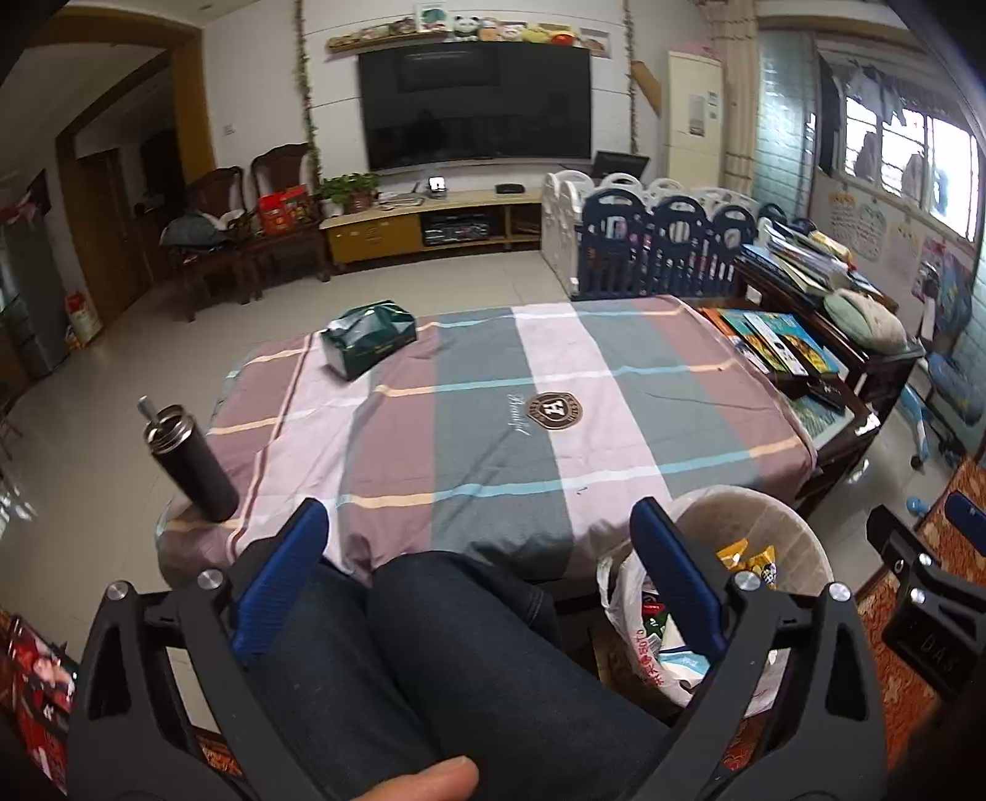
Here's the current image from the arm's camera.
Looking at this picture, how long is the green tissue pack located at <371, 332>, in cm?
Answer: Maybe 17.0 centimeters.
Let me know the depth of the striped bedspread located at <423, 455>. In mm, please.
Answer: The depth is 491 millimeters.
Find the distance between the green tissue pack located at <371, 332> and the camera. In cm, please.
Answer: It's 63.3 centimeters away.
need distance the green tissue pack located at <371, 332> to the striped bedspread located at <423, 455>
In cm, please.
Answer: About 26.1 centimeters, straight-line.
